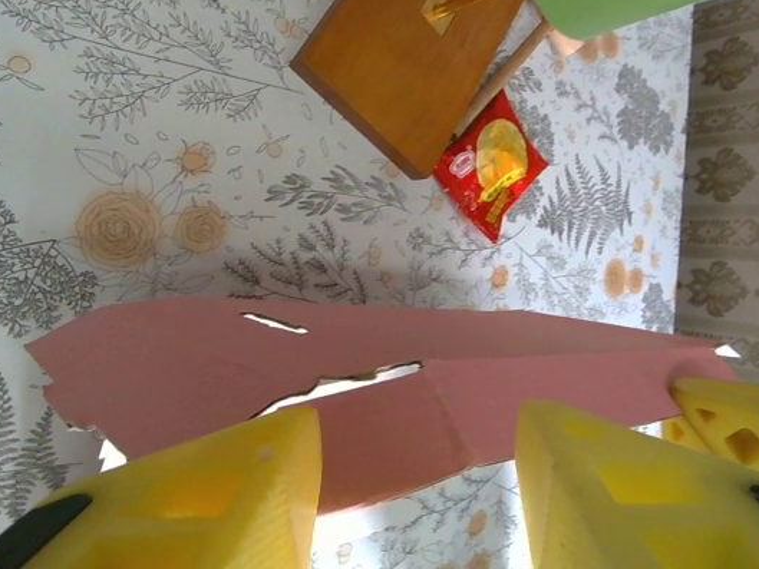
Is the red-yellow snack packet at x=491, y=175 to the left of the robot's fingers? (Y/N)
N.
Express, in the camera's frame, the shift needed to bring the red-yellow snack packet at x=491, y=175 to the location of the brown wooden board at x=405, y=53: left/right, up/down, forward/back. Answer in centimetres.
6.7 to the left, 7.8 up, 5.8 back
